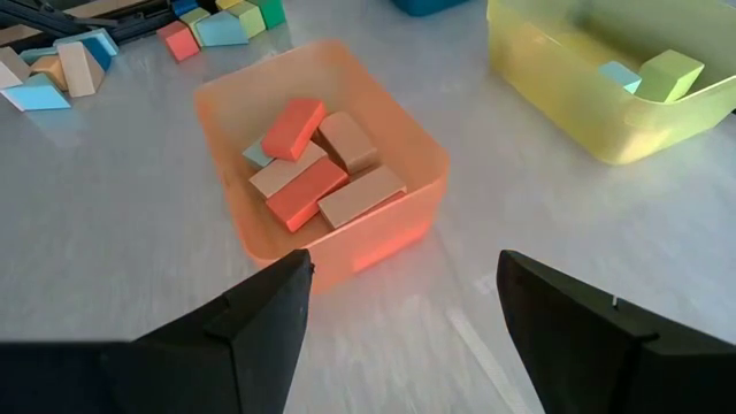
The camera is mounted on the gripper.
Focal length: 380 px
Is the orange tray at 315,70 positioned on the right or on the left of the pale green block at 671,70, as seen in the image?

left

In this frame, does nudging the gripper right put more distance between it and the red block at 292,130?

yes

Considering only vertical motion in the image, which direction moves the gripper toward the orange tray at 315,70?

up

